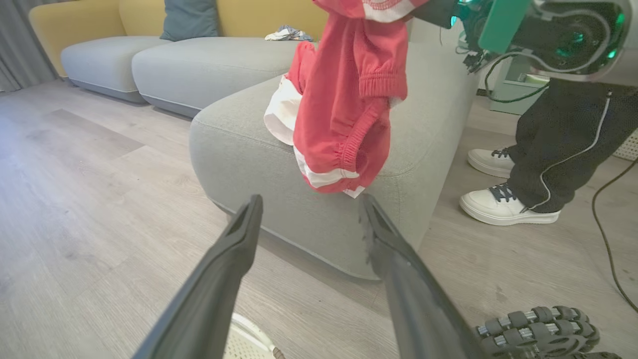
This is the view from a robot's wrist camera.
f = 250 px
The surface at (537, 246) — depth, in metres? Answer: It's about 0.642 metres away.
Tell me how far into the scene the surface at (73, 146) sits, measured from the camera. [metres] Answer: I'd estimate 1.185 metres.
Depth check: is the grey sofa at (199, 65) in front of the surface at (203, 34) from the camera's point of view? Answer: yes
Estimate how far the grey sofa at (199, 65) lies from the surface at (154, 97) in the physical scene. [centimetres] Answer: Best guess: 54.7 centimetres.
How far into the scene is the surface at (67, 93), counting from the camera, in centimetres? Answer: It's 196.4 centimetres away.
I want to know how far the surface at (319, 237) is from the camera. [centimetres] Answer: The surface at (319, 237) sits about 45.4 centimetres away.
